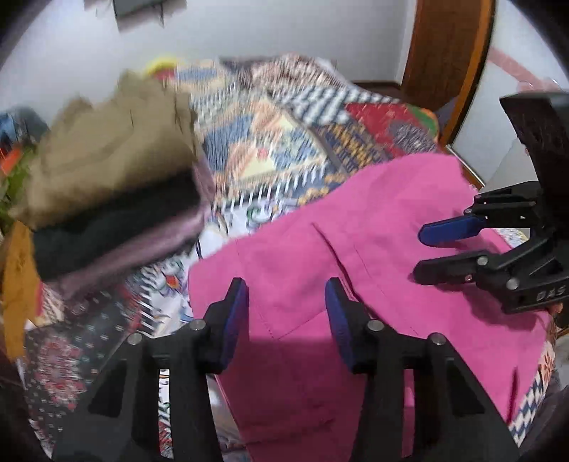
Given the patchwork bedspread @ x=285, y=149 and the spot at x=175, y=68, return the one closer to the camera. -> the patchwork bedspread @ x=285, y=149
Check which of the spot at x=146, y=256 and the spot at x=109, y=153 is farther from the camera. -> the spot at x=146, y=256
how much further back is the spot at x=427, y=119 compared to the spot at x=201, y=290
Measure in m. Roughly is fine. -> 0.20 meters
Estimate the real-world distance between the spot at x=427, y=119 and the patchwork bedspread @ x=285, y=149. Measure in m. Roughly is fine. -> 0.34 meters
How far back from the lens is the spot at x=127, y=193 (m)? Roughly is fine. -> 0.15 meters
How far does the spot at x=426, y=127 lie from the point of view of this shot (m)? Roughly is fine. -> 0.32 meters
